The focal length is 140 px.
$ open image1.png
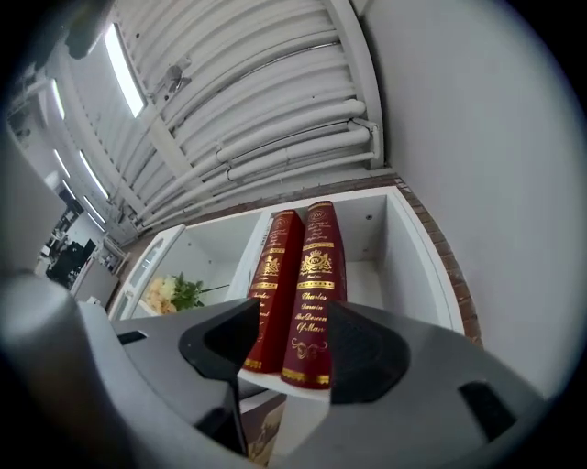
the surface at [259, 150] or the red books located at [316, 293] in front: red books located at [316, 293]
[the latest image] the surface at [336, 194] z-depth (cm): 29.4
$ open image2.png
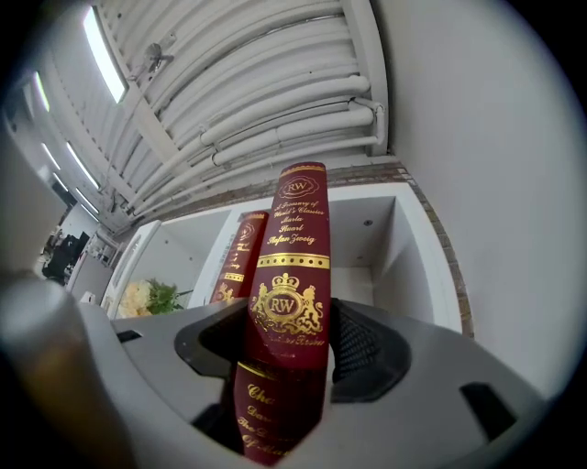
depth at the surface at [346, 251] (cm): 29.6
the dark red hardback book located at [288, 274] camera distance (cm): 8.0
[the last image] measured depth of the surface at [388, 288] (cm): 20.1
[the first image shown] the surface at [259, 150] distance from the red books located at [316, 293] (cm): 135.4
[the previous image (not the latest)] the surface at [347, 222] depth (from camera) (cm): 30.9
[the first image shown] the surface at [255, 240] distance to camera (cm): 27.7
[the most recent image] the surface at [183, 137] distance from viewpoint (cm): 104.1
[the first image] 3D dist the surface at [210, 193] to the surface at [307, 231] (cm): 136.7
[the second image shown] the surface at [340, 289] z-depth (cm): 33.3
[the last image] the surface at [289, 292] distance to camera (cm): 7.5
